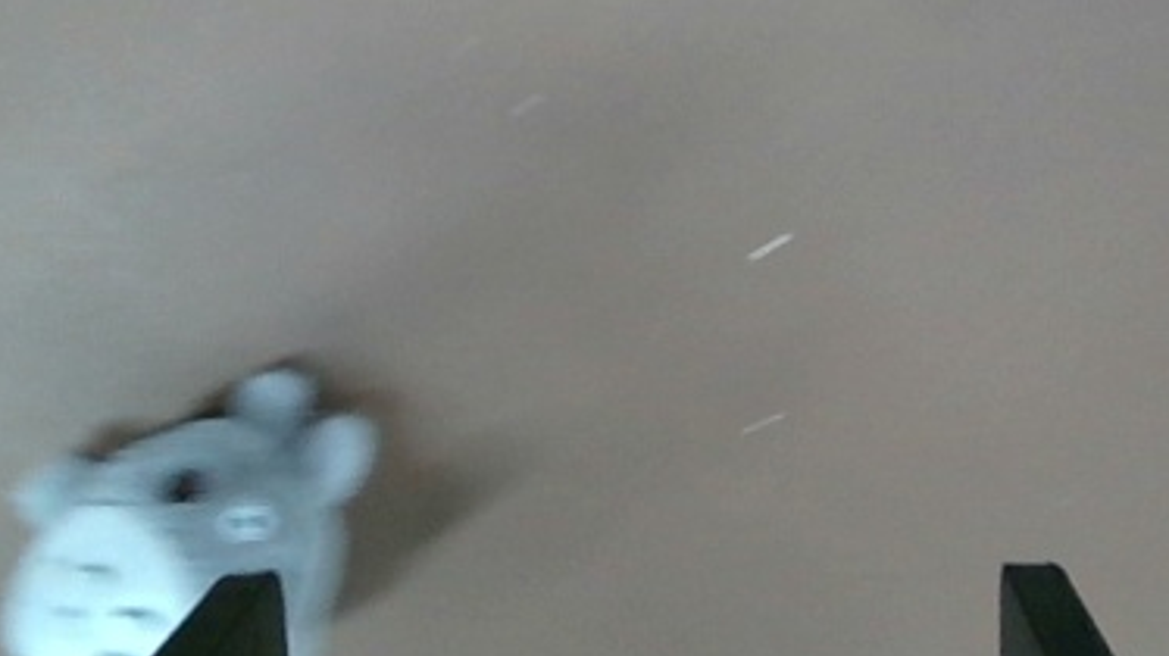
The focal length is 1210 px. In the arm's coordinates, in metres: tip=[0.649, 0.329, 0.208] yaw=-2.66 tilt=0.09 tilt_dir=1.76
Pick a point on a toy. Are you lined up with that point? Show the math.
Toy: at (157, 551)
Where the gripper would land: (700, 210)
Offset right in the image ~ -0.154 m
Offset up in the image ~ -0.088 m
Image right, in the arm's axes = (cos(yaw), sin(yaw)) = (cos(-2.66), sin(-2.66)) = (-0.886, -0.463)
Image up, in the arm's axes = (-sin(yaw), cos(yaw)) = (0.463, -0.886)
Move = offset right * image right + offset up * image up = -0.154 * (-0.886, -0.463) + (-0.088) * (0.463, -0.886) = (0.096, 0.149) m
Goal = tip + move = (0.649, 0.329) + (0.096, 0.149) = (0.745, 0.478) m
Distance to move = sqrt(0.096**2 + 0.149**2) = 0.177 m
Lined up (within 0.02 m)? 0.177 >= 0.02, so no
